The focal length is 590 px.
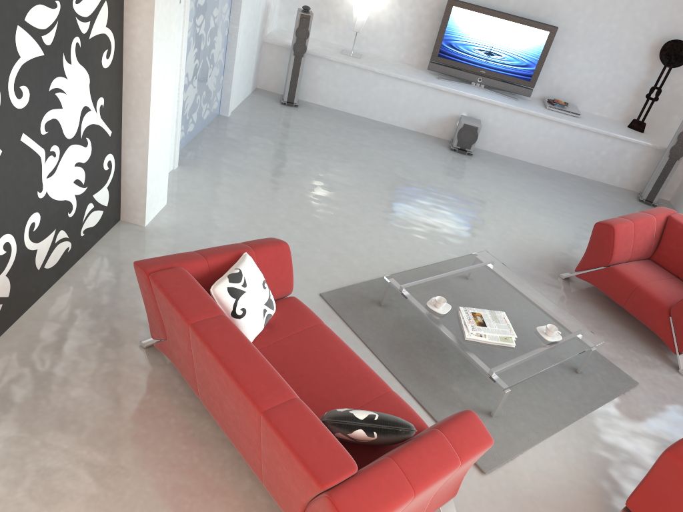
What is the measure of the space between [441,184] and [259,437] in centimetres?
445

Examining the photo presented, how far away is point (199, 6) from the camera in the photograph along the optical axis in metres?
5.19

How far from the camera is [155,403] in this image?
3.22 meters

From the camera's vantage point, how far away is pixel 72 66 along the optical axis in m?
3.33

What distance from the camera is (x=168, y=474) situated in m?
2.88

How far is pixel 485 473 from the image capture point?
329 centimetres

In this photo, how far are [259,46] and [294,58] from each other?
515 mm

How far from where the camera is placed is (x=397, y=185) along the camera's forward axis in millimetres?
6163

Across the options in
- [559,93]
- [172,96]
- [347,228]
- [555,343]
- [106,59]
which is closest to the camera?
[106,59]

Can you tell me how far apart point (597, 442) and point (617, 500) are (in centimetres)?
41

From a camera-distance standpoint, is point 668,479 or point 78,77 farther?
point 78,77

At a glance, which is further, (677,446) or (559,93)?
(559,93)

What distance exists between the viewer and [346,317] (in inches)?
164

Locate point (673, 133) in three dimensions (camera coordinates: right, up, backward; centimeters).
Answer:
(433, 159, -770)

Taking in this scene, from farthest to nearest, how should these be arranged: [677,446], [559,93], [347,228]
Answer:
[559,93]
[347,228]
[677,446]

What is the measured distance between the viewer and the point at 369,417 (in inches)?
99.2

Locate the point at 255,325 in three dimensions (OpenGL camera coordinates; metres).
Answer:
(-0.46, -0.37, -3.18)

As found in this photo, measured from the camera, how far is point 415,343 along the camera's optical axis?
13.5 ft

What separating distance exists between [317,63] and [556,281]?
4.05 meters

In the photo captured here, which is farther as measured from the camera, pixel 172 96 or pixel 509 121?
pixel 509 121

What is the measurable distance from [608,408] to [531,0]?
523 cm

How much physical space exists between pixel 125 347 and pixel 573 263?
13.4 feet

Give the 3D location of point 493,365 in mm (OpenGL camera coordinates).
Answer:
(934, -675, -3640)
